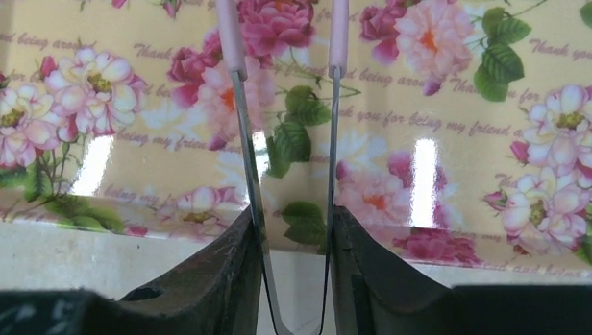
Input: Range to the floral tray at (x=499, y=67), in centimetres?
Output: 16
Input: In this picture, how far from the camera is the spot at pixel (x=432, y=246), in centimetres?
Output: 15
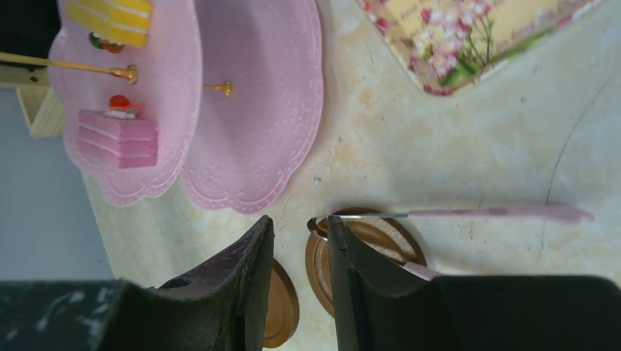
Input: Range to the yellow cake at (x=109, y=18), in centimetres?
Output: 21
Input: In this picture, how far from the camera is the pink-handled metal utensil at (x=498, y=213), in centimetres?
Output: 21
